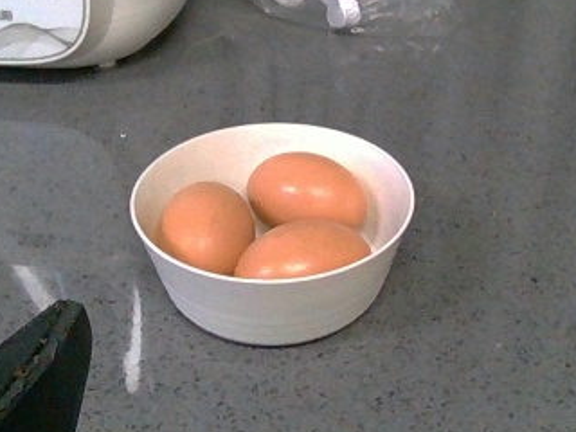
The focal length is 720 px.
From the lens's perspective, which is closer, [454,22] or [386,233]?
[386,233]

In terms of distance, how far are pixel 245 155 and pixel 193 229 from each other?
0.218 ft

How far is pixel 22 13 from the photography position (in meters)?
0.46

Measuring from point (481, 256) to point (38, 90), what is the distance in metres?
0.33

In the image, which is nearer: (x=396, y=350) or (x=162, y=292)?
(x=396, y=350)

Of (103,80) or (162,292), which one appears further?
(103,80)

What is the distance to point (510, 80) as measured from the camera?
1.659 ft

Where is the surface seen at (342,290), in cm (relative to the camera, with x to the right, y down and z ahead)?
(2.1, 2.8, 27.2)

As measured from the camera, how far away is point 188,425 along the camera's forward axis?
0.26m

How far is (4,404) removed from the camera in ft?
0.26

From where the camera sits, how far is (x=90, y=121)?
1.504ft

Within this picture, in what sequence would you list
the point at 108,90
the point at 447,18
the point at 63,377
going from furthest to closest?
the point at 447,18 → the point at 108,90 → the point at 63,377

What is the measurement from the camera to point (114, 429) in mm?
263

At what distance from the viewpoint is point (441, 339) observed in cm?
29.6

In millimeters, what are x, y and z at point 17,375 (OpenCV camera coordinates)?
(-30, 18, 83)

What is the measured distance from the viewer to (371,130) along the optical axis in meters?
0.45

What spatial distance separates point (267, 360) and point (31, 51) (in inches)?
11.72

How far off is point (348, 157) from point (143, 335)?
123mm

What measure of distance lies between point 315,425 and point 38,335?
0.19 meters

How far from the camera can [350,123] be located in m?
0.45

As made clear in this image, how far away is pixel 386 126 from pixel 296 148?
12.2 centimetres

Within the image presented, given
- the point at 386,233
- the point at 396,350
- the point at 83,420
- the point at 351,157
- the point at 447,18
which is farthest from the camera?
the point at 447,18

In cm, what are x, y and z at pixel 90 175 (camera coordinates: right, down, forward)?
(-11.0, -2.3, 40.5)
